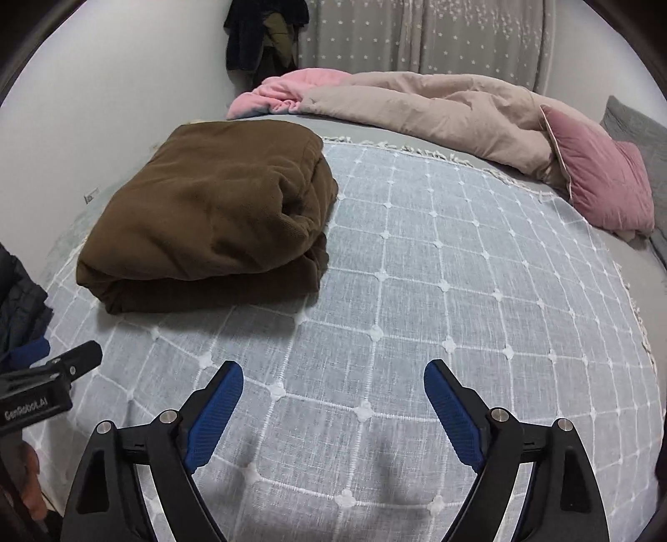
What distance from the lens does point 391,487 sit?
159 mm

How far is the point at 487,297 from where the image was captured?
275 millimetres

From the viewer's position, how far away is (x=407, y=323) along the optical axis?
0.836ft

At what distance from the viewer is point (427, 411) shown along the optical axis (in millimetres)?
199

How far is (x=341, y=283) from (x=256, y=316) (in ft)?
0.322

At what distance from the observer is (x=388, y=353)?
0.234 m

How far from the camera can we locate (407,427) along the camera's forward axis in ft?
0.626

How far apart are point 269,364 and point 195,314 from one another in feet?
0.341

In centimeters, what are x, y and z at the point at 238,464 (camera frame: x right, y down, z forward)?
(-8.0, 14.5, 16.7)

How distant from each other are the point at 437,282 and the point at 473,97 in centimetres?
71.0

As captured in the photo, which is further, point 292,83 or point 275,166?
point 292,83

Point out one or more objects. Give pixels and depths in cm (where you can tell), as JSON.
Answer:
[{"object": "star-print curtain", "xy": [417, 37]}, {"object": "rumpled beige duvet", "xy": [437, 108], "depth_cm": 58.0}, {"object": "pink blanket", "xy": [287, 91], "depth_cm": 70.5}, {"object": "white tufted grid", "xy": [458, 291], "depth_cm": 28.0}]

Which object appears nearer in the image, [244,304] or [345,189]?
[244,304]

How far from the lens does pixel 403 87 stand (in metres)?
0.673

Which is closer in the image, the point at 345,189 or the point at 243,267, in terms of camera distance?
the point at 243,267

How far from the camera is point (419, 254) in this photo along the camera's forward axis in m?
0.314

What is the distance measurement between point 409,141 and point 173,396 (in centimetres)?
72.4

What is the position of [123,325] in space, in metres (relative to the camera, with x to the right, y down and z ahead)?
(-0.262, 0.044, 0.235)
